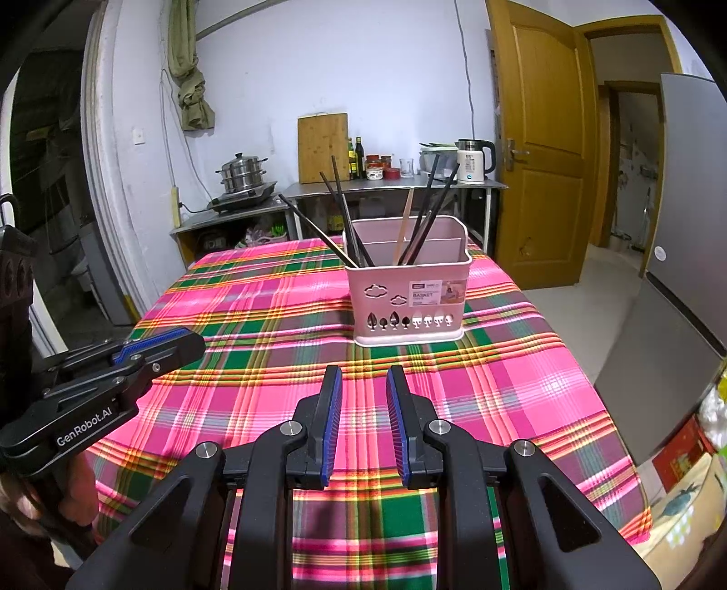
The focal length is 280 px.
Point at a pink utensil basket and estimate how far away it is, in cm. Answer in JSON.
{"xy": [415, 304], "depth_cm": 33.0}
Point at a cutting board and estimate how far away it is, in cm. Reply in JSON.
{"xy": [321, 134], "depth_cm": 145.3}
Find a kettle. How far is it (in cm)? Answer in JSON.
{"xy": [470, 156], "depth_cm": 116.7}
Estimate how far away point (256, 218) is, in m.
1.400
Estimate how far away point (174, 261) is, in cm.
133.0
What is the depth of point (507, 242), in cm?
149.9
